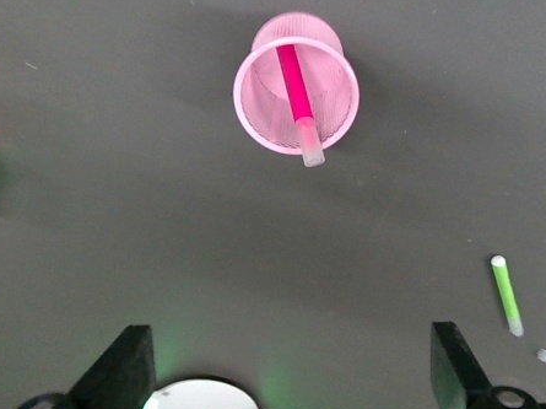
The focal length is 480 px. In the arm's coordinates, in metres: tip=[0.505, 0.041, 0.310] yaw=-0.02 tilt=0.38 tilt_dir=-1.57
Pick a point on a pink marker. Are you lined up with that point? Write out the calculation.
Pink marker: pixel (313, 156)
Where the gripper would land: (304, 143)
Offset right in the picture ≈ 0.006 m
Offset up in the picture ≈ -0.009 m
Picture right, in the arm's axes = (cos(yaw), sin(yaw)) = (cos(-0.02), sin(-0.02)) = (1.000, -0.020)
Picture up, in the arm's axes = (-sin(yaw), cos(yaw)) = (0.020, 1.000)
Move = offset right × picture right + offset up × picture up = 0.006 × (1.000, -0.020) + (-0.009) × (0.020, 1.000) = (0.006, -0.009) m
New position = tip + move = (0.505, 0.041) + (0.006, -0.009) = (0.511, 0.032) m
Distance to move = √(0.006² + (-0.009)²) = 0.011 m
Lined up (within 0.02 m)? 0.011 < 0.02, so yes
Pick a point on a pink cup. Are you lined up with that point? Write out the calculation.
Pink cup: pixel (261, 101)
Where the gripper would land: (304, 143)
Offset right in the picture ≈ -0.037 m
Offset up in the picture ≈ 0.006 m
Picture right, in the arm's axes = (cos(yaw), sin(yaw)) = (cos(-0.02), sin(-0.02)) = (1.000, -0.020)
Picture up, in the arm's axes = (-sin(yaw), cos(yaw)) = (0.020, 1.000)
Move = offset right × picture right + offset up × picture up = -0.037 × (1.000, -0.020) + 0.006 × (0.020, 1.000) = (-0.037, 0.007) m
New position = tip + move = (0.505, 0.041) + (-0.037, 0.007) = (0.468, 0.048) m
Distance to move = √((-0.037)² + 0.007²) = 0.038 m
Lined up (within 0.02 m)? 0.038 ≥ 0.02, so no
